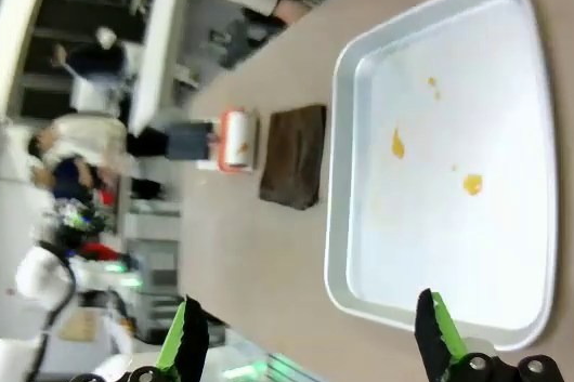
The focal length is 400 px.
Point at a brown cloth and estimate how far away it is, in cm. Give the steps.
Position in the image: (290, 176)
Endpoints: (287, 206), (298, 110)
Span in pixels = sqrt((298 - 287)**2 + (206 - 110)**2) = 97 px
Physical span ~ 15.7 cm
Depth = focal length * physical span / span in pixels = 400 * 15.7 / 97 = 64.7 cm
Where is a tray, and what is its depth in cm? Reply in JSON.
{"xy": [442, 196], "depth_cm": 39.5}
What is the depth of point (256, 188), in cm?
76.5
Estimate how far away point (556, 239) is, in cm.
26.6
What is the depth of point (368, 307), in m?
0.445
